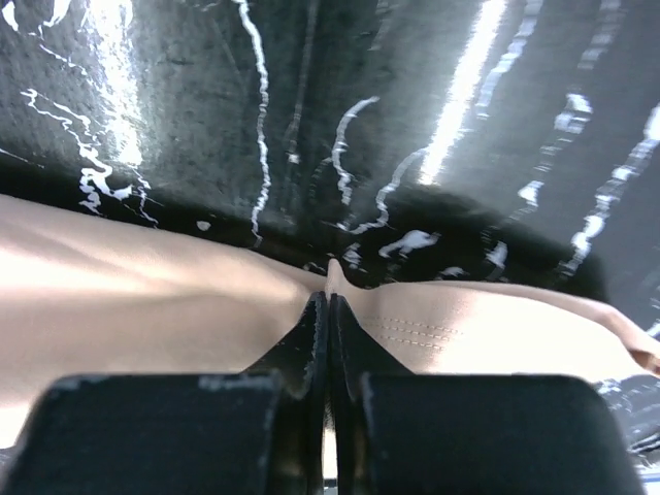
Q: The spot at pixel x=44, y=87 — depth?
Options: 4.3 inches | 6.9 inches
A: 4.3 inches
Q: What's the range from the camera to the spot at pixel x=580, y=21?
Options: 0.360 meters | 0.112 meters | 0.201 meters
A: 0.112 meters
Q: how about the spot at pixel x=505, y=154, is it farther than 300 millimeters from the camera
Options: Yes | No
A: No
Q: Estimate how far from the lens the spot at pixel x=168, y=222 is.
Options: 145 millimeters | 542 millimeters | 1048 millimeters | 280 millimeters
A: 145 millimeters
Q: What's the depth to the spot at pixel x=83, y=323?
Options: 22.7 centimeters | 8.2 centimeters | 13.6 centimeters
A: 13.6 centimeters
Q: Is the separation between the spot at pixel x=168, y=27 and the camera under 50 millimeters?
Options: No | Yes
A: No
